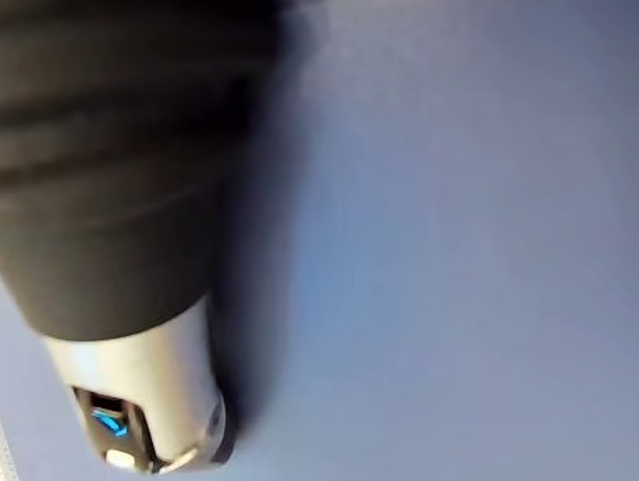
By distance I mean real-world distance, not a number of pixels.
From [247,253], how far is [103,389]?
0.043 metres

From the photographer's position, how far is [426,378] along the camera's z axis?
0.091 meters

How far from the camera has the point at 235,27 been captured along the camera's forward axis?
0.067m

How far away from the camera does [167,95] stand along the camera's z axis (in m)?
0.063

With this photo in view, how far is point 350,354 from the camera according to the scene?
94 millimetres

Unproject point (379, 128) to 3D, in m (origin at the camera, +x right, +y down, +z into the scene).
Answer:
(0.011, -0.021, 0.081)

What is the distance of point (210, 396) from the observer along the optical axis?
9.8 cm

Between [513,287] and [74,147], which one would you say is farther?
[513,287]

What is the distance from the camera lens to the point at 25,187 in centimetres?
6.1

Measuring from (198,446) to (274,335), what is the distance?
1.30 inches

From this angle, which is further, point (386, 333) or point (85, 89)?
point (386, 333)

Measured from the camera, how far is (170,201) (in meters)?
0.071

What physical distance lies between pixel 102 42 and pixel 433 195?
61 mm

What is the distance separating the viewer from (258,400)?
103 mm

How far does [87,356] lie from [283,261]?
45mm

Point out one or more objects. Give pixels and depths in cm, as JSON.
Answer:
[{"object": "cover", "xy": [504, 232], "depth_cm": 8.1}]

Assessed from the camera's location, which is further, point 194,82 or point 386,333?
point 386,333

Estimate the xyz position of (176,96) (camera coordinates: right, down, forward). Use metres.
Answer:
(-0.023, -0.023, 0.064)
